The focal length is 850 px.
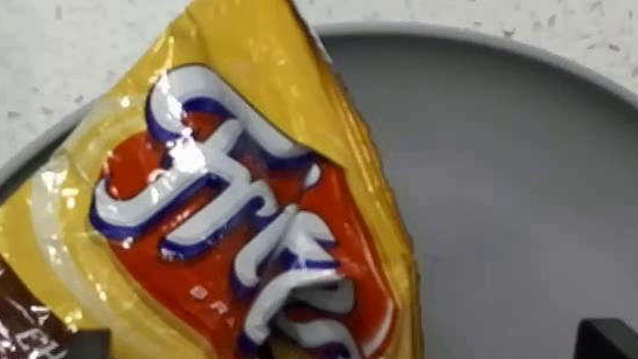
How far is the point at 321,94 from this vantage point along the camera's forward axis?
0.573 ft

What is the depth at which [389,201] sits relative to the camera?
0.570 feet

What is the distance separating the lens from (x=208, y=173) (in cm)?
18.8

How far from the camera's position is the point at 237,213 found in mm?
186

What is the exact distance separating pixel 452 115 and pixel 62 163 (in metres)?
0.098

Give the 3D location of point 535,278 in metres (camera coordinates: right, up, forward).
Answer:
(0.057, -0.027, 0.239)

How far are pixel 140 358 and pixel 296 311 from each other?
0.136 feet

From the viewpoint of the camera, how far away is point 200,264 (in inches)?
7.45

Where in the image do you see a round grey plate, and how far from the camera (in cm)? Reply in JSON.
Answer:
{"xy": [574, 202], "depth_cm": 23.7}

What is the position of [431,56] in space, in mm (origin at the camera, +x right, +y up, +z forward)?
(26, 29, 216)

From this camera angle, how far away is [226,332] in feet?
0.599

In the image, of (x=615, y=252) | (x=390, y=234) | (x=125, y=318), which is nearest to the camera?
(x=390, y=234)

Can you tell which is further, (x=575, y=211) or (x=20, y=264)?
(x=575, y=211)

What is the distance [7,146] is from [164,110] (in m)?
0.047

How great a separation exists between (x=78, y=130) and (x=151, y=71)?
0.021 metres

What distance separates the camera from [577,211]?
0.780 feet

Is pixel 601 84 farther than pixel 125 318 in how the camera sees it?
Yes

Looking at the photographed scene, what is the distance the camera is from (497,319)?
23.9 centimetres
